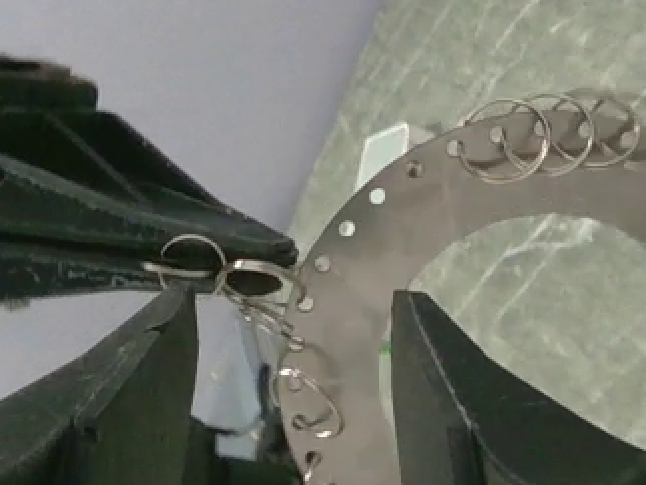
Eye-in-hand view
[request] Kindly provide the distance between the spot at pixel (310, 82) and the spot at pixel (523, 350). (Unit: inches) Digits only.
[reply] 16.4
[request] Range to the spot at pixel (132, 276) (inches)? Digits only.
[reply] 8.8
[request] Now find how far the spot at pixel (411, 90) is from the spot at pixel (146, 102). (Unit: inches) Digits only.
[reply] 9.9
[request] How far is the spot at pixel (240, 474) from me, looking through this camera (inches)? Digits only.
[reply] 24.0
[request] Please determine how far apart the spot at pixel (132, 276) and the spot at pixel (80, 96) are. (Unit: inches) Digits only.
[reply] 2.7
[request] Which of the two, the spot at pixel (523, 350) or the spot at pixel (310, 82), is further from the camera?
[reply] spot at pixel (310, 82)
[request] In terms of distance from the camera, does the spot at pixel (80, 96) exceed the spot at pixel (146, 102)? (Y/N)
[reply] N
